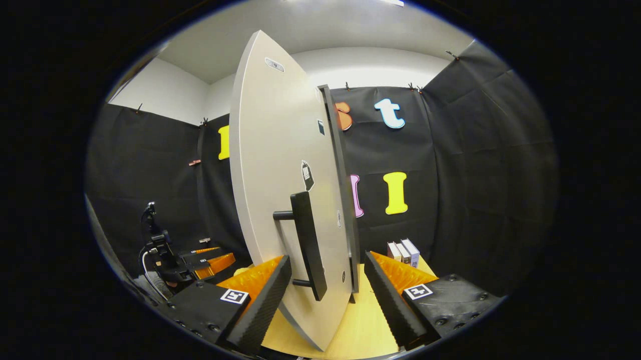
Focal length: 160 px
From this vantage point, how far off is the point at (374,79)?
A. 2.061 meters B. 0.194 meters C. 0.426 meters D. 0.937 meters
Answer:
D
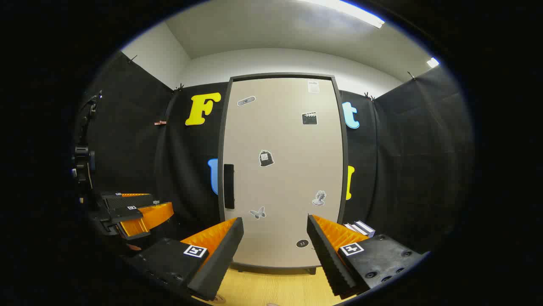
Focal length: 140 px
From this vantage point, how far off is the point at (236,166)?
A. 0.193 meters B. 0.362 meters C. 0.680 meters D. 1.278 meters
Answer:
B
